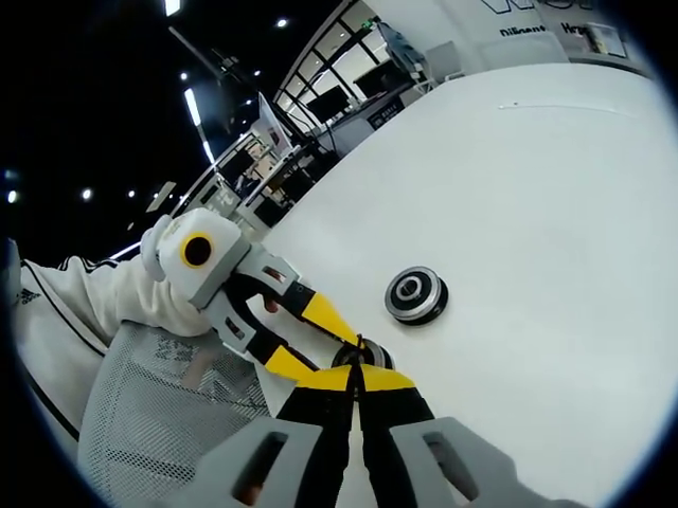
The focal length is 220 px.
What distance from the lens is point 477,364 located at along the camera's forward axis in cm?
10.2

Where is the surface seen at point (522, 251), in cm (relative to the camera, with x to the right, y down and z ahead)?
(12.2, -0.6, 12.3)

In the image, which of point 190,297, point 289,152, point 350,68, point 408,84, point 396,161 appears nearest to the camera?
point 190,297

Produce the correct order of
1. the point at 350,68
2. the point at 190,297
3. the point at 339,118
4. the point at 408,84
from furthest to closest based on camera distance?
1. the point at 350,68
2. the point at 339,118
3. the point at 408,84
4. the point at 190,297

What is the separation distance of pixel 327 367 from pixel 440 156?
307 mm

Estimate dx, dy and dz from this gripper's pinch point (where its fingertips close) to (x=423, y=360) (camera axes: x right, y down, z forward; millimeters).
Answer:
(42, 1, 1)

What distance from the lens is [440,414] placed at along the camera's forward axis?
0.095 m

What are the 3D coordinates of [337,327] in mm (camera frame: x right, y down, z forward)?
(-8, 43, 140)

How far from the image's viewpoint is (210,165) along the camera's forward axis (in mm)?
3944

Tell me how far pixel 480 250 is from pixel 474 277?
25 mm

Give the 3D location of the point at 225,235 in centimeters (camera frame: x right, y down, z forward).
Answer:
(-9.6, -1.9, 15.4)

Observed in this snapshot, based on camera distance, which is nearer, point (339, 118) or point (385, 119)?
point (385, 119)

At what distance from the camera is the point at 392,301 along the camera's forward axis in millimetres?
153

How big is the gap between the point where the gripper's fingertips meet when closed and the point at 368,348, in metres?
0.013

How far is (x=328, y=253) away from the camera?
0.296m

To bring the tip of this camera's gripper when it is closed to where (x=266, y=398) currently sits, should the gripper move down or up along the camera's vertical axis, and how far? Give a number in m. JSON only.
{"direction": "down", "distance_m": 0.078}

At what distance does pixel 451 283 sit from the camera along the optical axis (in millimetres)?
151

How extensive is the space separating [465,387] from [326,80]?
4.644 meters

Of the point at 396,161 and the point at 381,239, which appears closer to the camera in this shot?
the point at 381,239

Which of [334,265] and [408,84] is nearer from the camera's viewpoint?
[334,265]

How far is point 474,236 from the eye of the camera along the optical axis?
162 mm

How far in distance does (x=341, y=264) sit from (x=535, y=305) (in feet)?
0.663

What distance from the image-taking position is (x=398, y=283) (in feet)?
0.521

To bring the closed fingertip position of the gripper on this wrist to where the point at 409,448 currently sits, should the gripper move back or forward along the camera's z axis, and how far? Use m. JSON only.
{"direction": "back", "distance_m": 0.083}

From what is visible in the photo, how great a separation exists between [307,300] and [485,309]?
118mm

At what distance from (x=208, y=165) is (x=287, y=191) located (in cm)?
250.8

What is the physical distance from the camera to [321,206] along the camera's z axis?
448mm
